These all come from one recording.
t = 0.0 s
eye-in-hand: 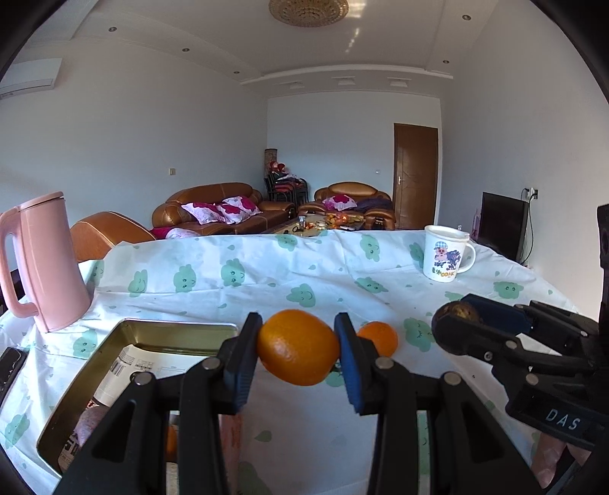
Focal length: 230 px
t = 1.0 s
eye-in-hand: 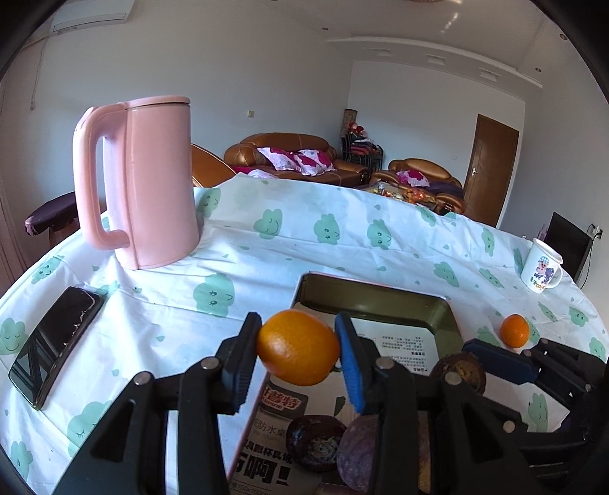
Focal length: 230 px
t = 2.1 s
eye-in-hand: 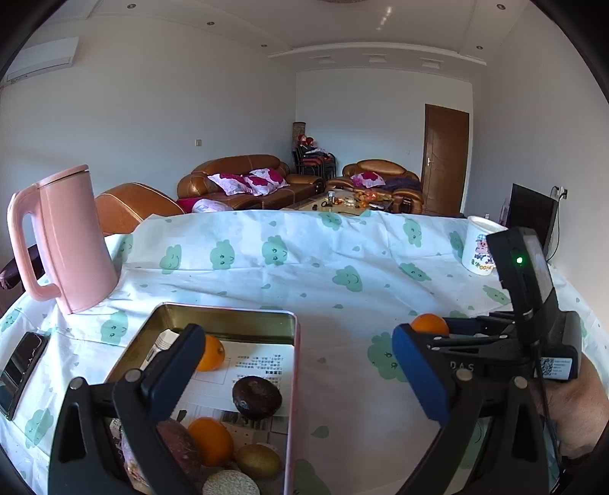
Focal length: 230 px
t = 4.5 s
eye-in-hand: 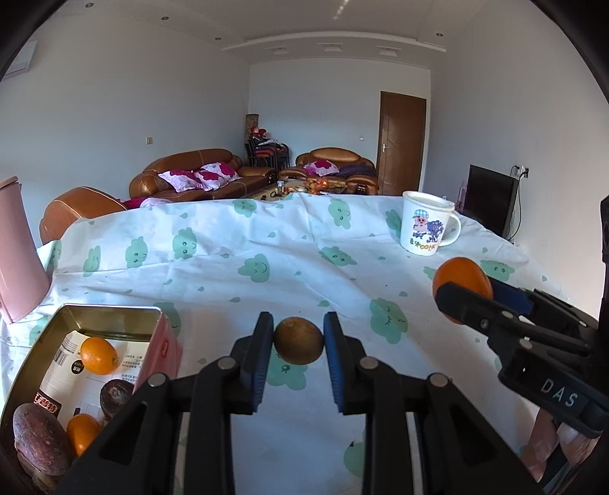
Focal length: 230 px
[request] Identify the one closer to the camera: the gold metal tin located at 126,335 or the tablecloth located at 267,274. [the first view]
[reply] The closer one is the gold metal tin.
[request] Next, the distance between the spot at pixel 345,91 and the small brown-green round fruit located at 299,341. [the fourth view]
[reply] My estimate is 184.1 in.
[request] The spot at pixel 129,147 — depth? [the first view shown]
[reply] About 72.3 in from the camera.
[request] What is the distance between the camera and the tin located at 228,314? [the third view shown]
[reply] That's 8.5 in.
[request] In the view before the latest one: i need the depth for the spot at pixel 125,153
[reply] Approximately 65.8 in.
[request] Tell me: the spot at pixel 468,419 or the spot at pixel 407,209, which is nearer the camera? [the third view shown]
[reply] The spot at pixel 468,419, it seems.
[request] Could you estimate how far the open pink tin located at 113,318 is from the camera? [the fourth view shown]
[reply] Somewhere near 6.6 in.
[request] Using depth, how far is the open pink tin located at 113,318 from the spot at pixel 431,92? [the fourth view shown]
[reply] 194.0 in
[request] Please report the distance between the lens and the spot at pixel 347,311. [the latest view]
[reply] Its depth is about 9.6 in.
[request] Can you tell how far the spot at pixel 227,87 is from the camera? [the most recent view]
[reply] 124.8 in.
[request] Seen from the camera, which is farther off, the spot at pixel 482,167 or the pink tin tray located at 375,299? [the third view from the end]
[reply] The spot at pixel 482,167 is the farther one.
